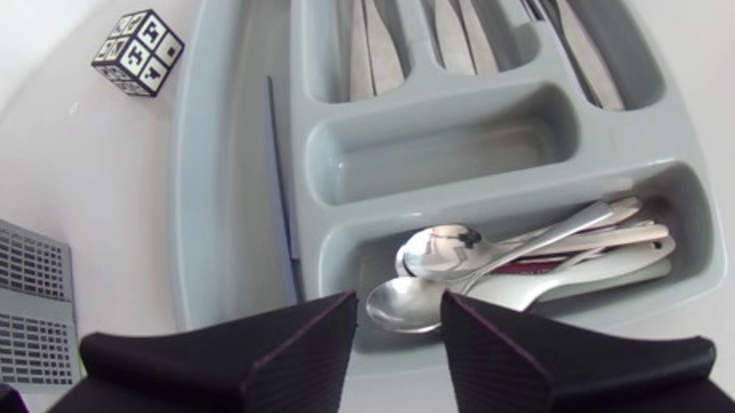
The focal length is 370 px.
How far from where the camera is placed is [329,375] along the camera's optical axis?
0.08 metres

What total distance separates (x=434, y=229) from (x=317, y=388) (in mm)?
99

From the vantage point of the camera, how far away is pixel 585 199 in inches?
5.99

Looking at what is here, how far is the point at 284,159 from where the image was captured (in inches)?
8.79

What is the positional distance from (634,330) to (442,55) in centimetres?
19.7

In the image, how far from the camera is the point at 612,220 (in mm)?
154

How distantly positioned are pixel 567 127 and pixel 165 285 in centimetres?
26.3

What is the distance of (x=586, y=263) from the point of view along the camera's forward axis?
14.4 centimetres

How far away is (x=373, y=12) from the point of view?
234mm

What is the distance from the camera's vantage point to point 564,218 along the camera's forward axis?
0.544 feet

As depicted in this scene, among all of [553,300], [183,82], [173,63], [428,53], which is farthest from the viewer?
[173,63]

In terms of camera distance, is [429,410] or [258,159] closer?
[429,410]

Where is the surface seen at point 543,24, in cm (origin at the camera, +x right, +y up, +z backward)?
(8.8, 9.4, -15.4)

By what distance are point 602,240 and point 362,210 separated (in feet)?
0.38

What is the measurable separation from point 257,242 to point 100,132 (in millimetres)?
261

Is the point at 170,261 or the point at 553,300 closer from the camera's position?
the point at 553,300

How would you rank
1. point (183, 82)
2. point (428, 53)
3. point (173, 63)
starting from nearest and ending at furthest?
point (428, 53)
point (183, 82)
point (173, 63)

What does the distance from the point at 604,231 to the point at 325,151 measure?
5.71 inches

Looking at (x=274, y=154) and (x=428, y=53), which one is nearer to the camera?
(x=428, y=53)

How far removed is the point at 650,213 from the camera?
15.1 centimetres

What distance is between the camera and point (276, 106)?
0.24 m

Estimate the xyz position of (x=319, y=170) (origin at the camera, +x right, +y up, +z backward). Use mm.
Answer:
(-23, 17, -174)

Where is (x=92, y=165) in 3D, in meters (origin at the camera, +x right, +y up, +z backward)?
(-0.284, 0.040, -0.294)
